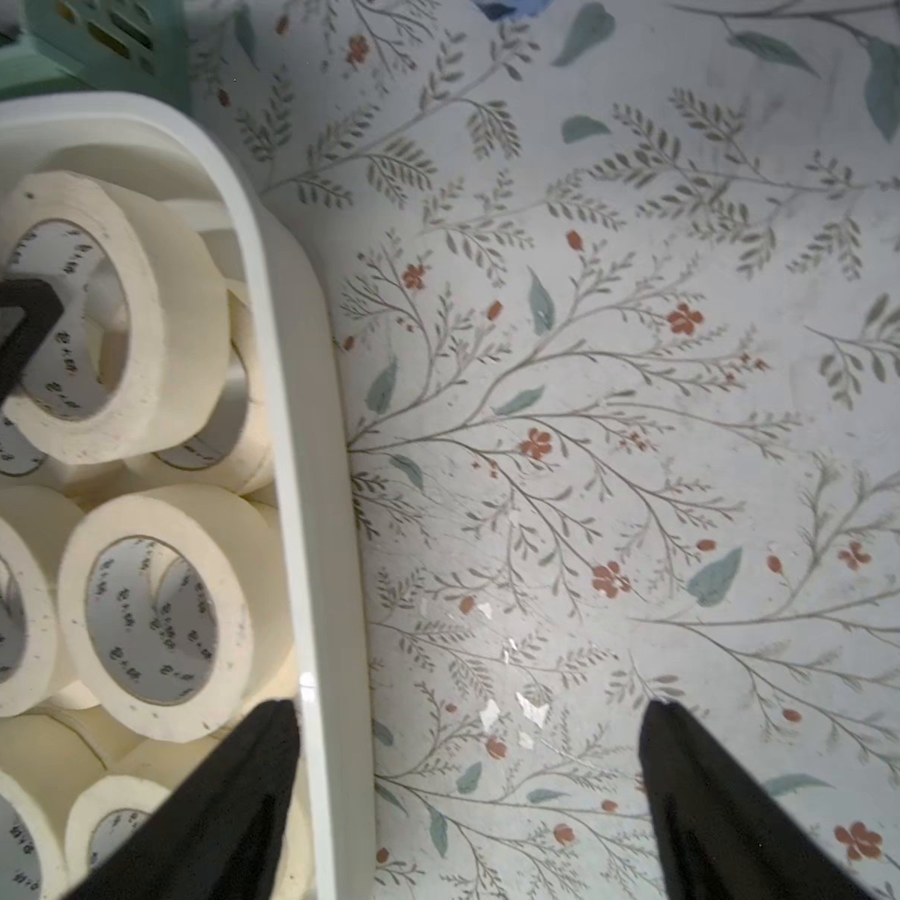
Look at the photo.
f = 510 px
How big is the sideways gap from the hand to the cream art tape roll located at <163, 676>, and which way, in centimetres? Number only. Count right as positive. -16.9
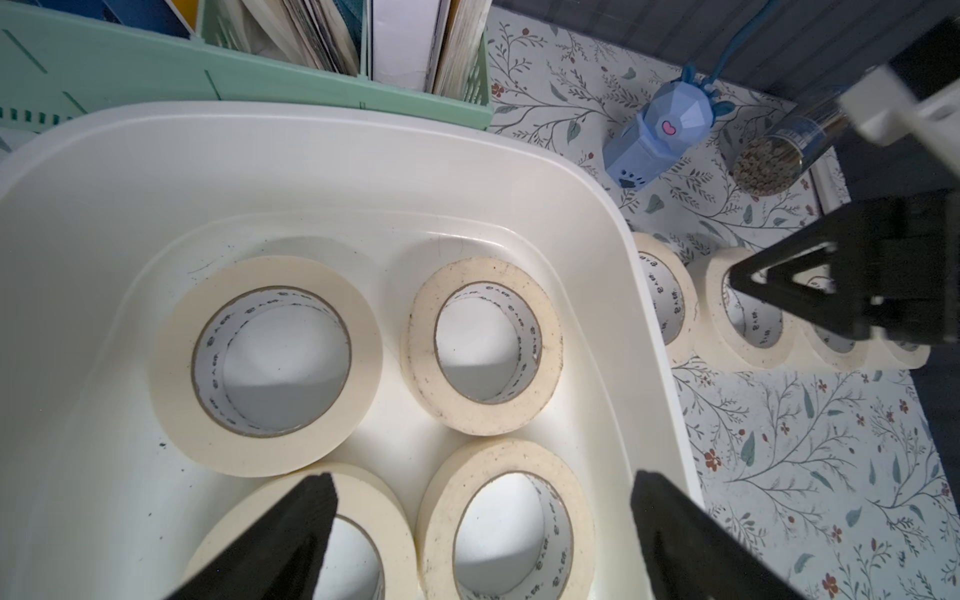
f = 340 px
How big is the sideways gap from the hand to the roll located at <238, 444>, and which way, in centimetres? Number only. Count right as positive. -12.8
